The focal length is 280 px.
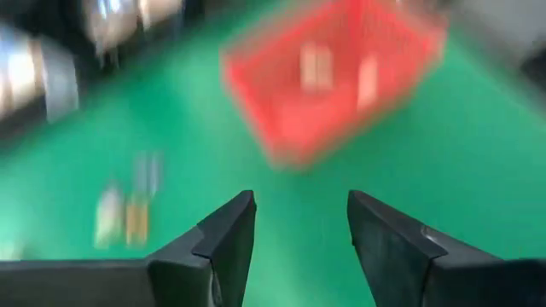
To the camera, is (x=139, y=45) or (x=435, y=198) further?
(x=139, y=45)

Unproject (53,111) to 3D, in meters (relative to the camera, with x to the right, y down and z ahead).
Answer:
(-0.288, -0.057, 0.354)

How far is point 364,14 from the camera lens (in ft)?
0.79

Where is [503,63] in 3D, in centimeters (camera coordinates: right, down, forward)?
(18.2, -7.3, 21.8)

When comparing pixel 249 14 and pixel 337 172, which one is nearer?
pixel 337 172

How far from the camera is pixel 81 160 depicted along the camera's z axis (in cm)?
31.1

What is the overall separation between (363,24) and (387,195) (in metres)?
0.15

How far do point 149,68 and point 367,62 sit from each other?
0.821ft

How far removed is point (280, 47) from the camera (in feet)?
0.80

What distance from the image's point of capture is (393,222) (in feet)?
0.25

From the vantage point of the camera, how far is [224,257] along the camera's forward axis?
67mm

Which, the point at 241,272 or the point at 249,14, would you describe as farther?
the point at 249,14

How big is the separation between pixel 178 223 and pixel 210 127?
9.7cm

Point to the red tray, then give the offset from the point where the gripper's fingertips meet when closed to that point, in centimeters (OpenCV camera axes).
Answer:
(333, 76), offset (4.5, -9.5, 15.4)

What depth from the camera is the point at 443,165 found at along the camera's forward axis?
8.10 inches

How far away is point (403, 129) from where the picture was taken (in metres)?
0.22

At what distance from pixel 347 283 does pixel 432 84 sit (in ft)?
0.57

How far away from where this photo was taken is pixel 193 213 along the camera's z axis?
249 mm
